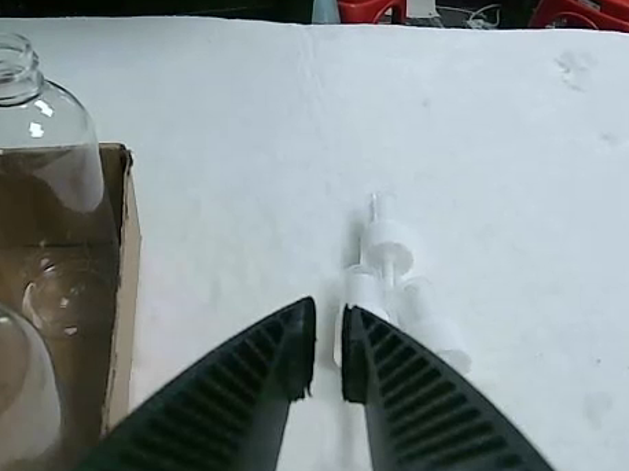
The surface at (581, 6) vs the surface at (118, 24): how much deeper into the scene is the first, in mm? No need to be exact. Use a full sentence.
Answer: The additional distance from the camera to the surface at (581, 6), beyond the surface at (118, 24), is 1112 mm.
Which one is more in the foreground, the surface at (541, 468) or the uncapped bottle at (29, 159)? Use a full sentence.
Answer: Between the uncapped bottle at (29, 159) and the surface at (541, 468), the nearer to the camera turns out to be the surface at (541, 468).
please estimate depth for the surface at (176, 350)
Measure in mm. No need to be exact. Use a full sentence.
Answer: The z-distance from the camera to the surface at (176, 350) is 252 mm.
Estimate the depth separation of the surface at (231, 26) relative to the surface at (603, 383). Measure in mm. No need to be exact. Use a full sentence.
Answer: The difference in camera distance, the surface at (231, 26) minus the surface at (603, 383), is 202 mm.
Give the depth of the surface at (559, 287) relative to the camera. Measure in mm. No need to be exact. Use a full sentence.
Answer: The distance from the camera to the surface at (559, 287) is 290 mm.
